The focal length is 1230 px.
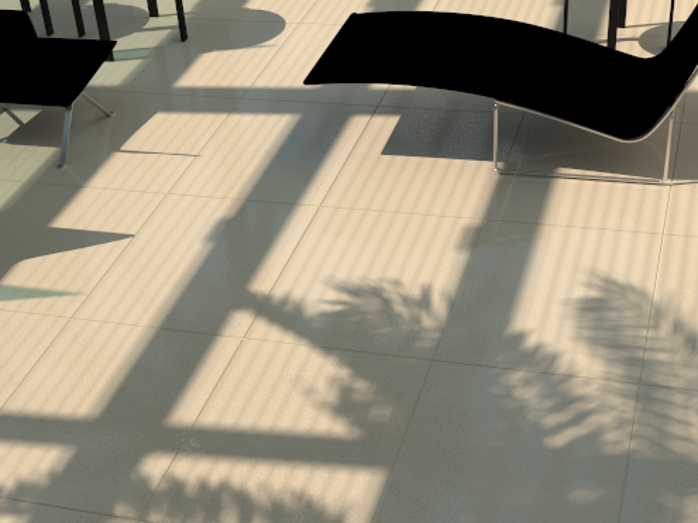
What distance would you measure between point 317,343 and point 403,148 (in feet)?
5.78

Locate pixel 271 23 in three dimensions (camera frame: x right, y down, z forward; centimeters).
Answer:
(-51, -154, 822)

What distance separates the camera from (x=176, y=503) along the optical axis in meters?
4.37

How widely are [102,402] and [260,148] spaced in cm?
221

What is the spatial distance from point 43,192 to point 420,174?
197 centimetres

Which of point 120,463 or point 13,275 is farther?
point 13,275

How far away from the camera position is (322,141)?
22.1 ft

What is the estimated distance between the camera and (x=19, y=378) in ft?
16.6

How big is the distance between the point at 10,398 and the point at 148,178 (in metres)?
1.86

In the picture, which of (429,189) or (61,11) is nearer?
(429,189)

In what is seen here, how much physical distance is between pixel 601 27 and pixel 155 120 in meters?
2.80

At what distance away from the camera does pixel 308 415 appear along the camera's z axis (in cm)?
476

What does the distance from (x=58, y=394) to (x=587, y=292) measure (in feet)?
7.49

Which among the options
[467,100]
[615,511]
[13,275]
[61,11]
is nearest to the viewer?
[615,511]

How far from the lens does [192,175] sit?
6499mm

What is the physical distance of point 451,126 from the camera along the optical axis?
22.2ft

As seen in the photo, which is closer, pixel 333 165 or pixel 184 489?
pixel 184 489

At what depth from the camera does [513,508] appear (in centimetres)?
425

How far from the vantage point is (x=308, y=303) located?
541cm

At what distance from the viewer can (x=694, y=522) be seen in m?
4.15

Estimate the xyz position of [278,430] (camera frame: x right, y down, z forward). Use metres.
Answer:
(-0.27, 0.65, 4.69)

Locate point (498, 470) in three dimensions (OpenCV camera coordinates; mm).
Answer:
(541, 756, 4423)

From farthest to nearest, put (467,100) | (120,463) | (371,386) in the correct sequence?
(467,100) > (371,386) > (120,463)
